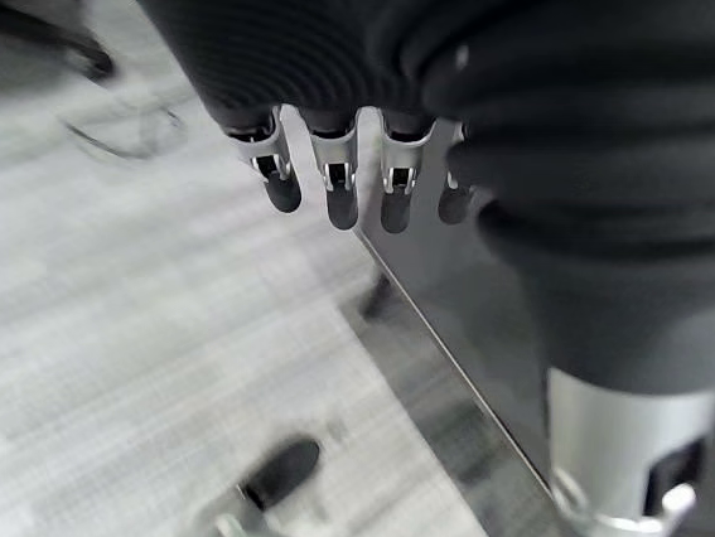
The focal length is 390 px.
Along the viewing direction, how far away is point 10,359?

59.3 centimeters

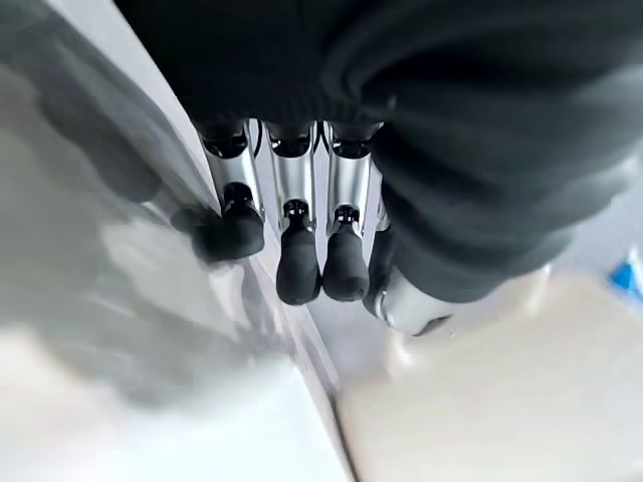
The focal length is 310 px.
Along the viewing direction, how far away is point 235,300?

11.9 centimeters

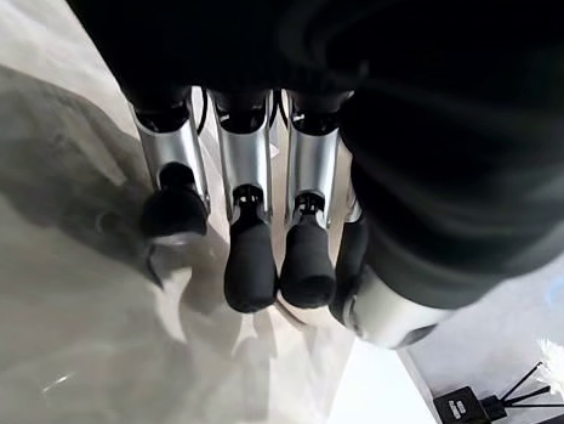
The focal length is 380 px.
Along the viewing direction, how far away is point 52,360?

8.0 centimeters

